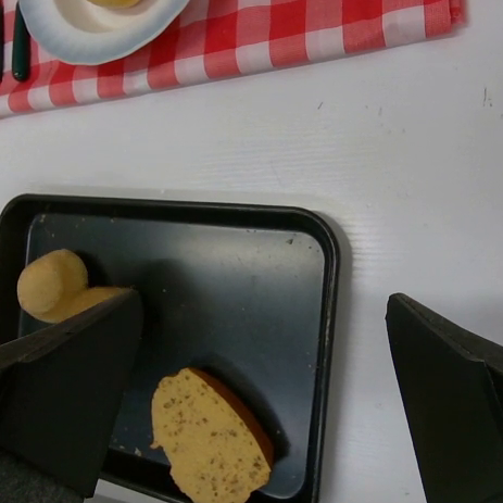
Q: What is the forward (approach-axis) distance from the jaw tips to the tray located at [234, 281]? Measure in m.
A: 0.120 m
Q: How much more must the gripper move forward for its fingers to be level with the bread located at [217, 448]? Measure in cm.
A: 0.9 cm
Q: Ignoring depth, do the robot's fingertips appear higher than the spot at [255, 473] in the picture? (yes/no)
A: yes
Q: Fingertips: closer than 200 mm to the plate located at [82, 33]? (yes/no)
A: no
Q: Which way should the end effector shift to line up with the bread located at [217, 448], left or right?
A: left
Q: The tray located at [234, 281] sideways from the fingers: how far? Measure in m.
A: 0.032 m left
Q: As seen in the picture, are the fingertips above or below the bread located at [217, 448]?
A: above
